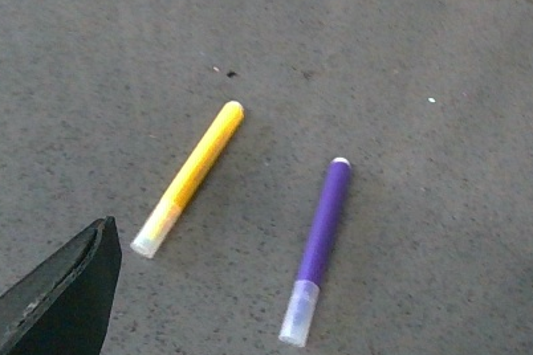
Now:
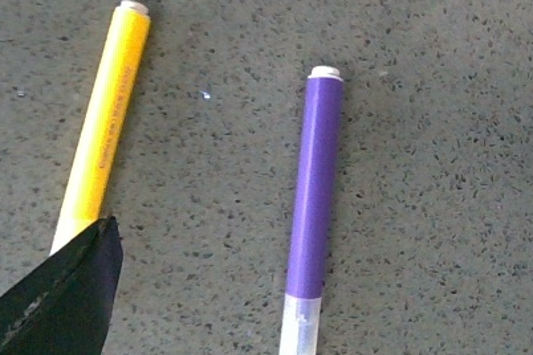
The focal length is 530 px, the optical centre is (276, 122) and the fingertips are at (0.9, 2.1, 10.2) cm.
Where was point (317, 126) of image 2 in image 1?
[332, 186]
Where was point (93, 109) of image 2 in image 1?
[197, 150]
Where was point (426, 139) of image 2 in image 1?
[396, 216]
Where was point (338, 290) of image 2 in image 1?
[329, 294]
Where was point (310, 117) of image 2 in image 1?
[329, 179]
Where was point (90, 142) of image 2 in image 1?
[190, 167]
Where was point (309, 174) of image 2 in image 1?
[324, 208]
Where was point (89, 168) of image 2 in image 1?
[187, 179]
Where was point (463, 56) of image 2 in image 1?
[422, 177]
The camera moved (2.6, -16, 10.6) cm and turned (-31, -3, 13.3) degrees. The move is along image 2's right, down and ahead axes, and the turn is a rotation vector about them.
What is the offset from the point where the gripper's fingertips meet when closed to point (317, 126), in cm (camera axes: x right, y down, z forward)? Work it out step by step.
Same point in image 1: (332, 186)
Lens distortion: small
With the camera's turn undone = (332, 186) rotated by (31, 3, -13.3) degrees = (346, -134)
Shift in y = -134 − 126 = -260 px
Pixels from centre = -134 − 122 = -256 px
Depth = (focal length × move down − pixels from centre × move ahead) / shift = (530 × (-16) − (-256) × 10.6) / (-260) = (-8480 − (-2713.6)) / (-260) = -5766.4 / (-260) = 22.2 cm
Right of the camera = (x − centre x) × depth / focal length = (317 − 276) × 22.2 / 530 = 1.7 cm
Down from the camera = (y − centre y) × depth / focal length = (126 − 122) × 22.2 / 530 = 0.2 cm
Offset = (right, down, depth) − fingertips = (1.7, 0.2, 22.2) − (0.9, 2.1, 10.2) = (0.8, -1.9, 12.0) cm
Would the fingertips close on that exact spot? no
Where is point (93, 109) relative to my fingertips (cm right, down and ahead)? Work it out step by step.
Same point in image 1: (197, 150)
Lens distortion: small
With the camera's turn undone = (197, 150) rotated by (31, 3, -13.3) degrees = (191, -138)
Shift in y = -138 − 109 = -247 px
Pixels from centre = -138 − 122 = -260 px
Depth = (focal length × move down − pixels from centre × move ahead) / shift = (530 × (-16) − (-260) × 10.6) / (-247) = (-8480 − (-2756)) / (-247) = -5724 / (-247) = 23.2 cm
Right of the camera = (x − centre x) × depth / focal length = (93 − 276) × 23.2 / 530 = -8.0 cm
Down from the camera = (y − centre y) × depth / focal length = (109 − 122) × 23.2 / 530 = -0.6 cm
Offset = (right, down, depth) − fingertips = (-8.0, -0.6, 23.2) − (0.9, 2.1, 10.2) = (-8.9, -2.7, 13.0) cm
Would the fingertips close on that exact spot? no
